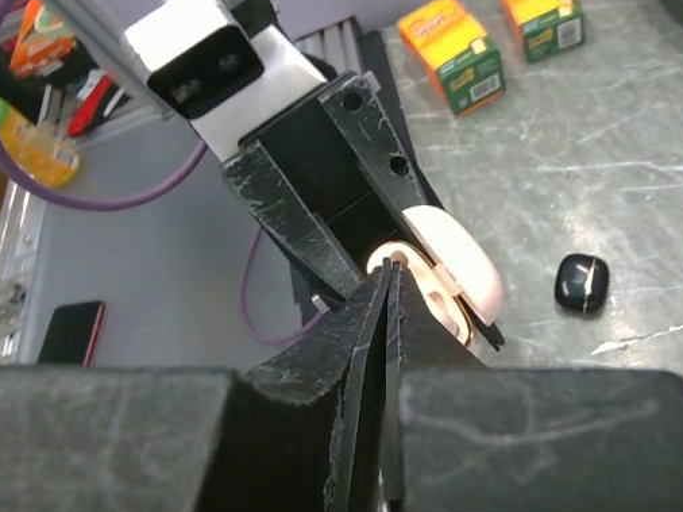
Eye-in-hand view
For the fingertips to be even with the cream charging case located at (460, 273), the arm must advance 1.6 cm.
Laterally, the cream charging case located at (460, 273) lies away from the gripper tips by 2.2 cm to the right.
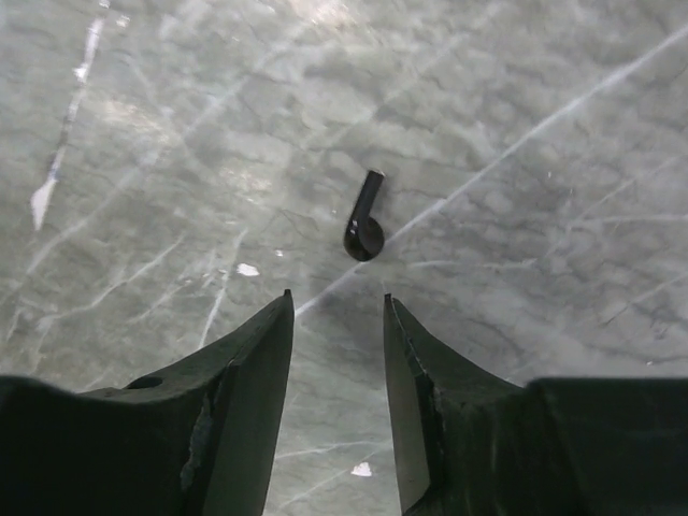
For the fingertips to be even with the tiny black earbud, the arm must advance 2.3 cm.
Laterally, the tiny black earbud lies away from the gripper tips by 0.9 cm to the right.
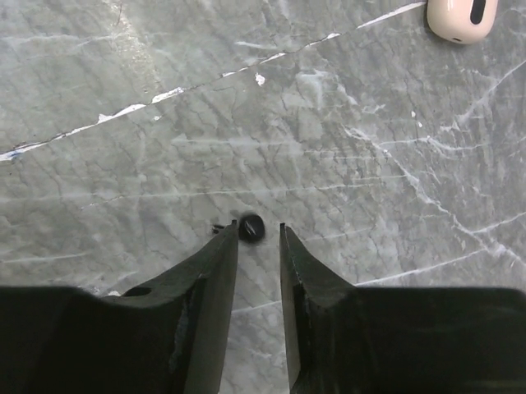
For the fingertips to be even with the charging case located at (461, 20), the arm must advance 14.2 cm.
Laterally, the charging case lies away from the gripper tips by 13.0 cm to the right.
